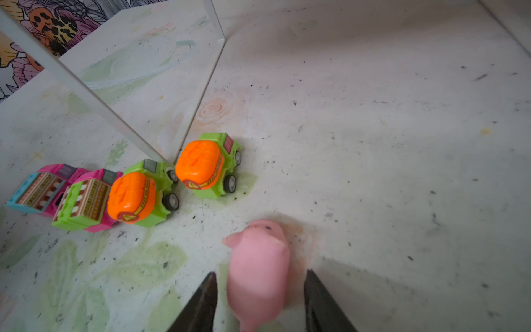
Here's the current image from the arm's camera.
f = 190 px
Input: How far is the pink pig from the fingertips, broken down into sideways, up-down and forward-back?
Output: left: 0.0 cm, up: 0.9 cm and back: 0.6 cm
